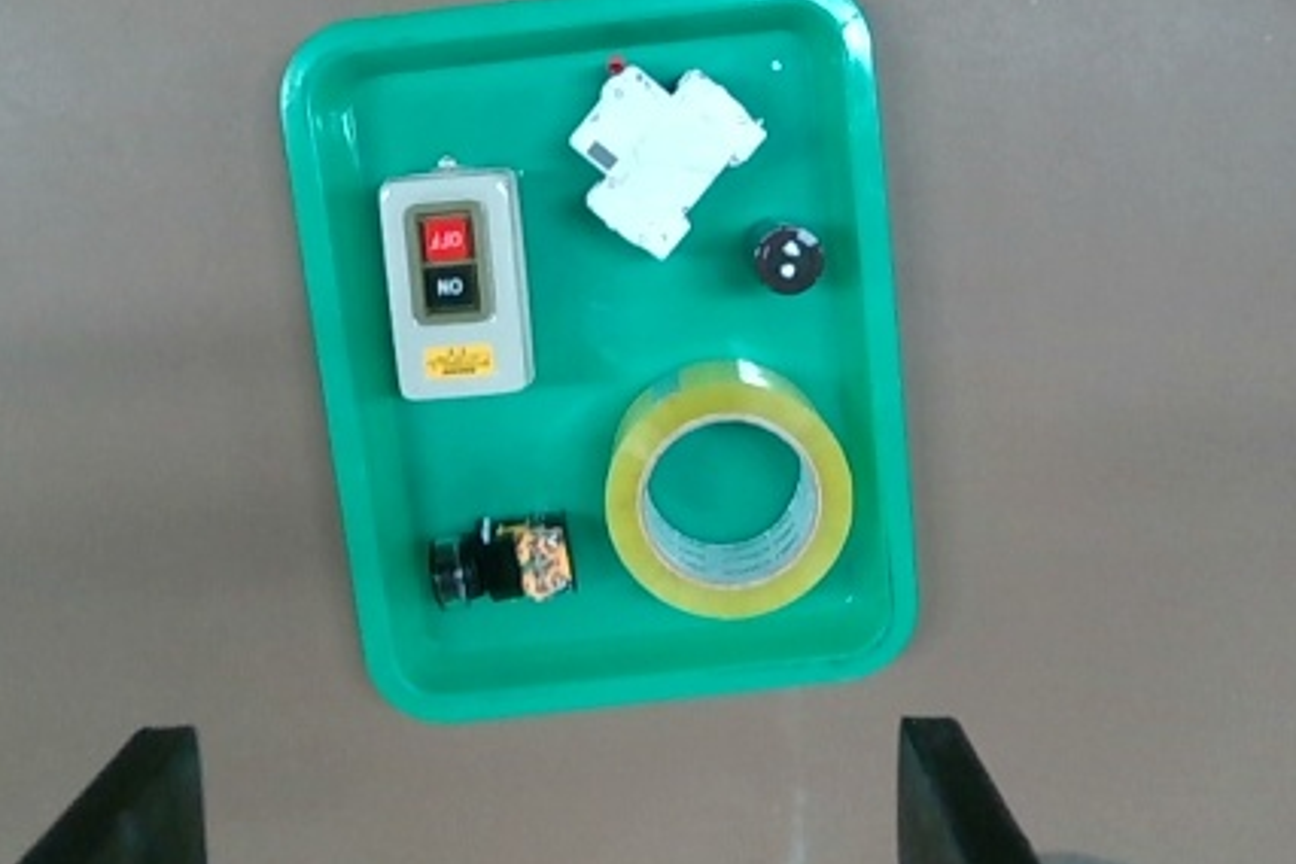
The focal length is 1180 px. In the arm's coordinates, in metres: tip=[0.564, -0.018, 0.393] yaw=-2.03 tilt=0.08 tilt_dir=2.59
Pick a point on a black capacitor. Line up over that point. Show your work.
Black capacitor: pixel (786, 254)
Spot straight below the gripper: (615, 289)
Offset right in the picture ≈ 0.076 m
Offset up in the picture ≈ 0.023 m
Picture right, in the arm's axes = (cos(yaw), sin(yaw)) = (cos(-2.03), sin(-2.03)) = (-0.443, -0.896)
Picture up, in the arm's axes = (-sin(yaw), cos(yaw)) = (0.896, -0.443)
Move = offset right × picture right + offset up × picture up = 0.076 × (-0.443, -0.896) + 0.023 × (0.896, -0.443) = (-0.013, -0.078) m
New position = tip + move = (0.564, -0.018) + (-0.013, -0.078) = (0.551, -0.096) m
Length of the move = √((-0.013)² + (-0.078)²) = 0.079 m
Lined up before the move (within 0.02 m)? 0.079 ≥ 0.02, so no
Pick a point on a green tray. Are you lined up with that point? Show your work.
Green tray: pixel (488, 86)
Spot straight below the gripper: (615, 289)
Offset right in the picture ≈ -0.058 m
Offset up in the picture ≈ 0.096 m
Picture right, in the arm's axes = (cos(yaw), sin(yaw)) = (cos(-2.03), sin(-2.03)) = (-0.443, -0.896)
Picture up, in the arm's axes = (-sin(yaw), cos(yaw)) = (0.896, -0.443)
Move = offset right × picture right + offset up × picture up = -0.058 × (-0.443, -0.896) + 0.096 × (0.896, -0.443) = (0.112, 0.009) m
New position = tip + move = (0.564, -0.018) + (0.112, 0.009) = (0.676, -0.009) m
Length of the move = √(0.112² + 0.009²) = 0.112 m
Lined up (within 0.02 m)? 0.112 ≥ 0.02, so no
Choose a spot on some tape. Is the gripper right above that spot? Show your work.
Tape: pixel (704, 576)
Spot straight below the gripper: (615, 289)
Offset right in the picture ≈ 0.040 m
Offset up in the picture ≈ -0.128 m
Picture right, in the arm's axes = (cos(yaw), sin(yaw)) = (cos(-2.03), sin(-2.03)) = (-0.443, -0.896)
Picture up, in the arm's axes = (-sin(yaw), cos(yaw)) = (0.896, -0.443)
Move = offset right × picture right + offset up × picture up = 0.040 × (-0.443, -0.896) + (-0.128) × (0.896, -0.443) = (-0.132, 0.021) m
New position = tip + move = (0.564, -0.018) + (-0.132, 0.021) = (0.432, 0.003) m
Length of the move = √((-0.132)² + 0.021²) = 0.134 m
Lined up (within 0.02 m)? 0.134 ≥ 0.02, so no
